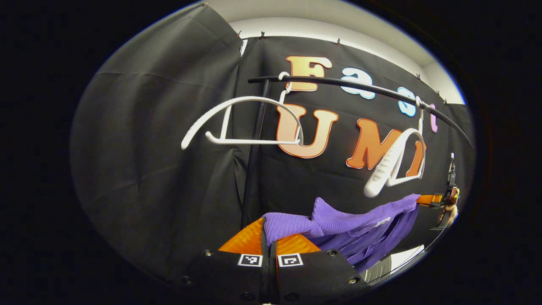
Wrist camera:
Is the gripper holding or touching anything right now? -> Yes, its orange fingers are holding a piece of purple fabric.
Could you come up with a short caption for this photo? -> A gripper holds purple fabric beneath white hangers on a dark rail.
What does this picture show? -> A wide-angle wrist view shows orange gripper fingers with purple cloth, white hangers on a dark rail, and colourful letters on a black curtain backdrop.
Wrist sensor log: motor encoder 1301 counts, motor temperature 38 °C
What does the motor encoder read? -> 1301 counts
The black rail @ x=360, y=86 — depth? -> Approximately 19.0 centimetres
